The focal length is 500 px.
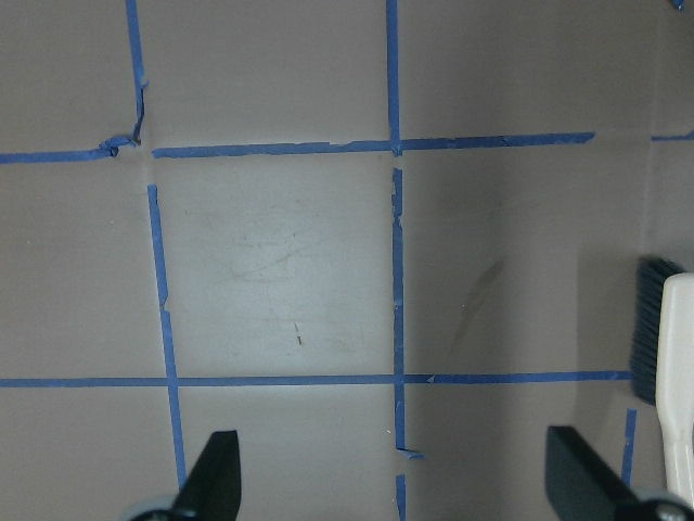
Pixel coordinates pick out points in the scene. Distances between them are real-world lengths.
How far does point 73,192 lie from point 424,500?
48.8 cm

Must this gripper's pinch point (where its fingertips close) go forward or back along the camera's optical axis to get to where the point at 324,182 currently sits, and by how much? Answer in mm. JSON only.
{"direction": "forward", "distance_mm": 326}

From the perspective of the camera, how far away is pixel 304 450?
0.544m

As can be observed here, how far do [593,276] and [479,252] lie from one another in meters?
0.114

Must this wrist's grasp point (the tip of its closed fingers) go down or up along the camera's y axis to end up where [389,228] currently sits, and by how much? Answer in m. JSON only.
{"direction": "up", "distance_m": 0.091}

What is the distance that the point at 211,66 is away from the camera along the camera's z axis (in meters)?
0.469

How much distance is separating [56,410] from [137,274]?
184 millimetres

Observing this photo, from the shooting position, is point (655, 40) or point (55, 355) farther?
point (55, 355)

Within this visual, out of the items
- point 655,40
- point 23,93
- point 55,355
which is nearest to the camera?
point 655,40

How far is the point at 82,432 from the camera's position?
21.66 inches

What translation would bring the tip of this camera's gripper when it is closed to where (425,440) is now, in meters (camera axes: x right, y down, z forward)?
(0.068, 0.132, 0.375)

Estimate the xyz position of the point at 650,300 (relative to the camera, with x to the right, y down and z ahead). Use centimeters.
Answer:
(29.3, 3.7, 49.1)

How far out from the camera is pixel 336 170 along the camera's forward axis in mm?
484

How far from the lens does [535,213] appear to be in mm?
485

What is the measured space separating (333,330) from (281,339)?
55mm

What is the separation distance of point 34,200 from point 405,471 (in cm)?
47.4

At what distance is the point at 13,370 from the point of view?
0.538 m

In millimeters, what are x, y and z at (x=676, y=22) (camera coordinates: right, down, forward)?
(291, -214, 446)

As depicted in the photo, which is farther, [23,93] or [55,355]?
[55,355]

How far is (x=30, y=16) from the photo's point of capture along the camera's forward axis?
1.527 ft

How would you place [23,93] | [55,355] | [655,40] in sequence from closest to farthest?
[655,40]
[23,93]
[55,355]

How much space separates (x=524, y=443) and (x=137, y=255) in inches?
17.57

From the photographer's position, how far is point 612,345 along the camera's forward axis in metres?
0.508

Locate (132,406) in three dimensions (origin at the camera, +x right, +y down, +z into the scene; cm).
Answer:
(-23.4, 15.5, 54.2)

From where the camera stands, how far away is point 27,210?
0.502m

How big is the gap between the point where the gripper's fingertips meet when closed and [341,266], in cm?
34.7
